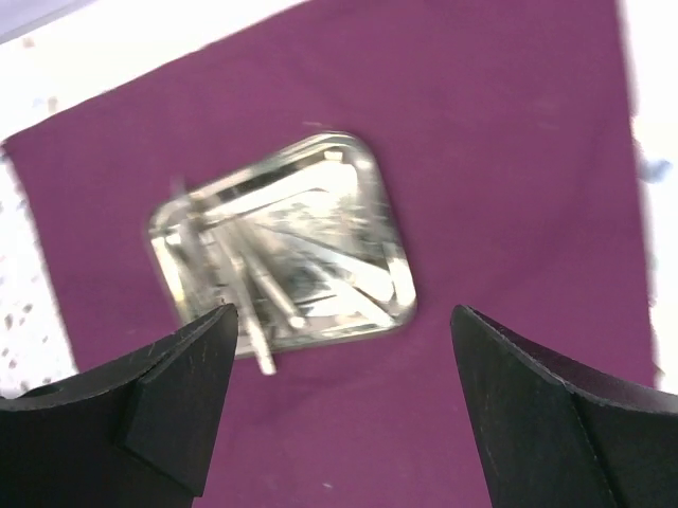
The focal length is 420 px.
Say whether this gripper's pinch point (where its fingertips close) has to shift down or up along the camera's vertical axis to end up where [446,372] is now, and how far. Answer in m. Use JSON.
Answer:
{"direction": "down", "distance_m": 0.070}

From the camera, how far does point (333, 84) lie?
1.018 feet

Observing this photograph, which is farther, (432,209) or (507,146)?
(432,209)

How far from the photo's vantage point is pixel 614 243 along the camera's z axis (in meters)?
0.264

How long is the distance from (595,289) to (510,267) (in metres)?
0.056

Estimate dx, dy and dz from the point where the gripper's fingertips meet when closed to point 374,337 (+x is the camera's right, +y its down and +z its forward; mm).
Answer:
(24, 45, 196)

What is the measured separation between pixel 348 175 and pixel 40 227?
0.405 meters

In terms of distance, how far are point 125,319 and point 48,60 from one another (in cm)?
28.1

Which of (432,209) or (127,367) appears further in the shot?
(432,209)

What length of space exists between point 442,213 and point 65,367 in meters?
0.532

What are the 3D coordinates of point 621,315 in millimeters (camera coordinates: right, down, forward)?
(181, 37, 272)

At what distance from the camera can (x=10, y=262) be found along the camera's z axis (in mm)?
535

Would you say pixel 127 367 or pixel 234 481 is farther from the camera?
pixel 234 481

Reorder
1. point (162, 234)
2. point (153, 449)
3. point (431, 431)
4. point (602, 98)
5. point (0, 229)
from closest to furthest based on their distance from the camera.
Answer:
point (153, 449) → point (602, 98) → point (431, 431) → point (162, 234) → point (0, 229)

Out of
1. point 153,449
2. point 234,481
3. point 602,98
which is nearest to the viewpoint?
point 153,449

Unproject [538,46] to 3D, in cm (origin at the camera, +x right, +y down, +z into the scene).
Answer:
(11.8, -13.2, 25.4)

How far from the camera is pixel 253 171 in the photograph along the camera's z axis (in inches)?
13.90

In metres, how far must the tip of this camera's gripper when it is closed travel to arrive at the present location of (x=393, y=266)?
0.177

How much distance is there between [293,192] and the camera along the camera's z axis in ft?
1.123

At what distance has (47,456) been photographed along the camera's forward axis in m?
0.056

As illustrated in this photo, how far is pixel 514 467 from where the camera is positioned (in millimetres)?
92

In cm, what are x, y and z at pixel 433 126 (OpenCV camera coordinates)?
(6.0, -9.4, 29.0)

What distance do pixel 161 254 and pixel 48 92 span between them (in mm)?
214

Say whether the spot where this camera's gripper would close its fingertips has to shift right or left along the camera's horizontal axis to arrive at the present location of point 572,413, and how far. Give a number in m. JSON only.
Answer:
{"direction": "right", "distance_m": 0.038}

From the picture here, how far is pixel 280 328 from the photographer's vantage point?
1.243ft

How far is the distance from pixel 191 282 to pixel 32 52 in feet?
0.966

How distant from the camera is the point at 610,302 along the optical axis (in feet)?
0.895
